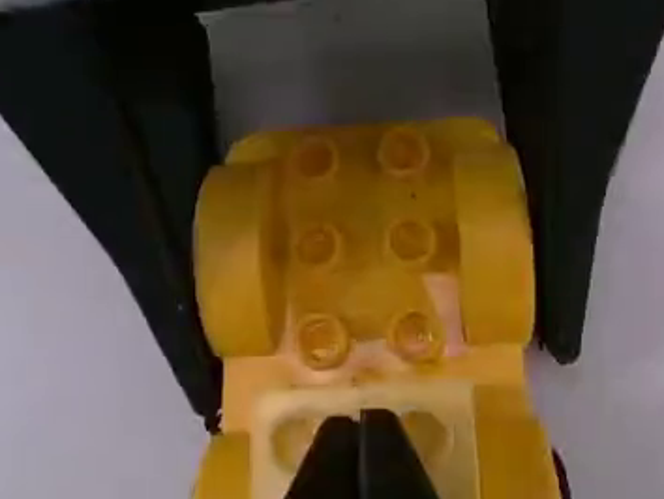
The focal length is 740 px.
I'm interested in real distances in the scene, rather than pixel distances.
The distance of pixel (4,59) from pixel (306,269) is about 2 inches.
From pixel (537,85) to pixel (398,449) it is 2 inches.
Pixel (398,449) has a depth from the camera of 3 inches.
Pixel (57,456) has a depth from the camera of 6 inches.
The distance from pixel (593,374) to pixel (57,456) is 4 inches.
